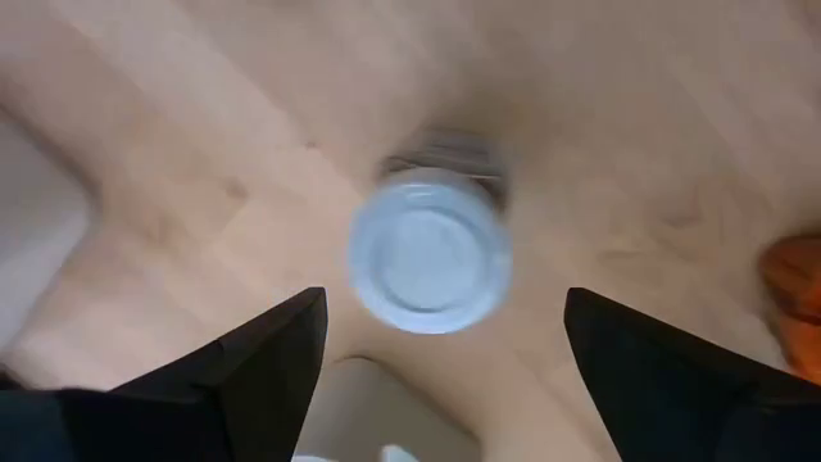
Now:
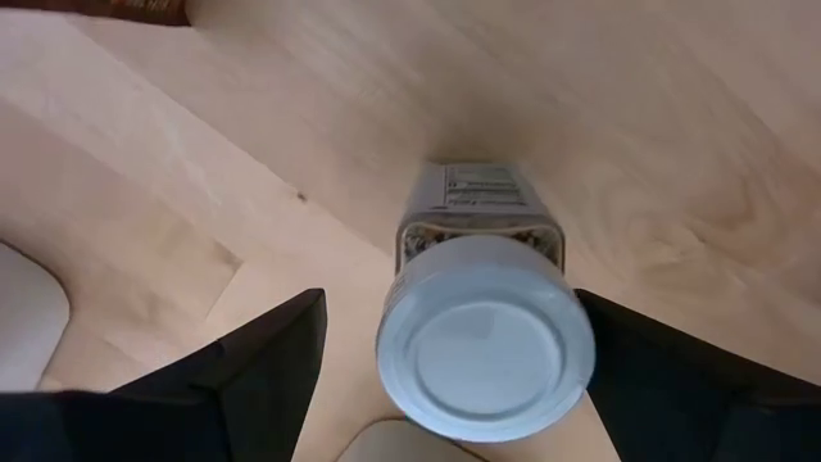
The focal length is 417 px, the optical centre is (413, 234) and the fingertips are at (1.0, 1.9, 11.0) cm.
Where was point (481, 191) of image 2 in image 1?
[457, 149]
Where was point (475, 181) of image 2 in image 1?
[455, 143]
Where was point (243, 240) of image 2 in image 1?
[253, 177]
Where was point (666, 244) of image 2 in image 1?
[623, 236]
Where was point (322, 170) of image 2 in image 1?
[332, 123]
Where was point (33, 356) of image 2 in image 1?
[52, 252]
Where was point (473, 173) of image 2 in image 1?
[456, 139]
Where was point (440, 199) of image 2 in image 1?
[422, 148]
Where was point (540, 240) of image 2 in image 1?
[492, 186]
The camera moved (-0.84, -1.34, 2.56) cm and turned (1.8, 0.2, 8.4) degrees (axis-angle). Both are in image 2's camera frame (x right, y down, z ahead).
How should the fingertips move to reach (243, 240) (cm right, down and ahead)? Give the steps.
Same point in image 1: (253, 177)
Lens distortion: small
Corrected for the turn = (253, 177) rotated by (-1.8, -0.2, -8.4) degrees = (246, 214)
Disparity in y = 214 - 240 = -26 px
Pixels from centre = 214 - 234 = -20 px
Depth = (focal length · move down - pixels from centre · move ahead) / disparity = (417 · (-1.34) - (-20) · 2.56) / (-26) = (-558.78 - (-51.2)) / (-26) = -507.58 / (-26) = 19.5 cm
Right of the camera = (x - centre x) · depth / focal length = (243 - 413) · 19.5 / 417 = -7.9 cm
Down from the camera = (y - centre y) · depth / focal length = (240 - 234) · 19.5 / 417 = 0.3 cm
From the fingertips = (right, down, depth) - fingertips = (-7.9, 0.3, 19.5) - (1.0, 1.9, 11.0) = (-8.9, -1.6, 8.5) cm
Would the fingertips close on that exact spot? no
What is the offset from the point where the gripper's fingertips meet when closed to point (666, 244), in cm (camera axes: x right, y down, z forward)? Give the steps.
Same point in image 1: (623, 236)
Lens distortion: small
Corrected for the turn = (623, 236) rotated by (-1.8, -0.2, -8.4) degrees = (620, 219)
Disparity in x = 620 - 666 = -46 px
Pixels from centre = 620 - 413 = 207 px
Depth = (focal length · move right - pixels from centre · move ahead) / disparity = (417 · (-0.84) - 207 · 2.56) / (-46) = (-350.28 - 529.92) / (-46) = -880.2 / (-46) = 19.1 cm
Right of the camera = (x - centre x) · depth / focal length = (666 - 413) · 19.1 / 417 = 11.6 cm
Down from the camera = (y - centre y) · depth / focal length = (244 - 234) · 19.1 / 417 = 0.5 cm
From the fingertips = (right, down, depth) - fingertips = (11.6, 0.5, 19.1) - (1.0, 1.9, 11.0) = (10.6, -1.4, 8.1) cm
Would the fingertips close on that exact spot? no
